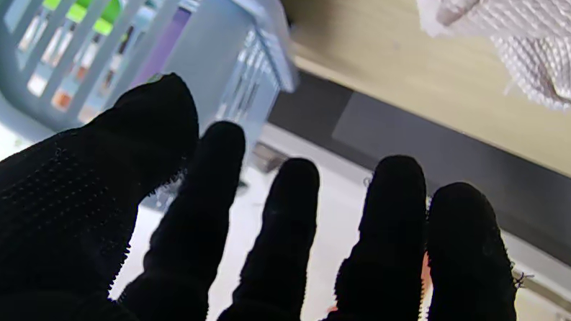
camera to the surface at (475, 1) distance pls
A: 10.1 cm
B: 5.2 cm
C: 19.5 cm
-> C
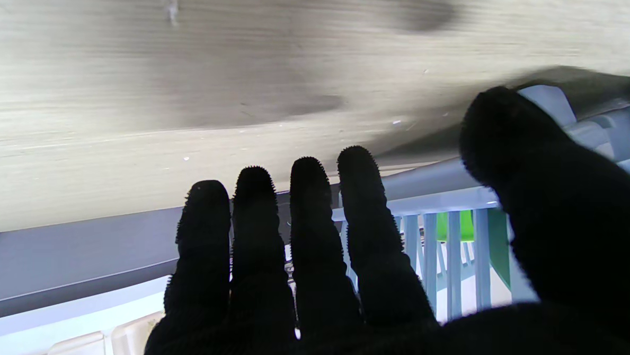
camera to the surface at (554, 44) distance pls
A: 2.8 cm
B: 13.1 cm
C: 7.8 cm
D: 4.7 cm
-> B
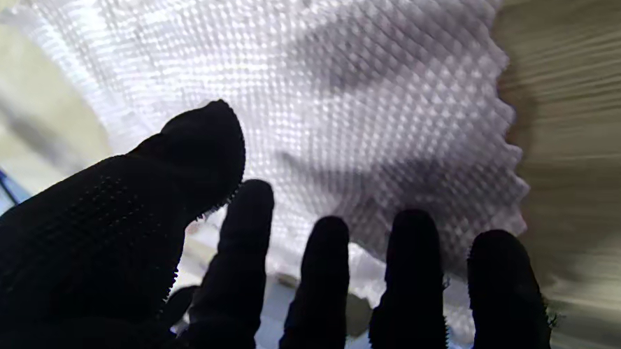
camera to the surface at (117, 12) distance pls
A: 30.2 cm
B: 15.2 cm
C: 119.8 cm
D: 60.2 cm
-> B
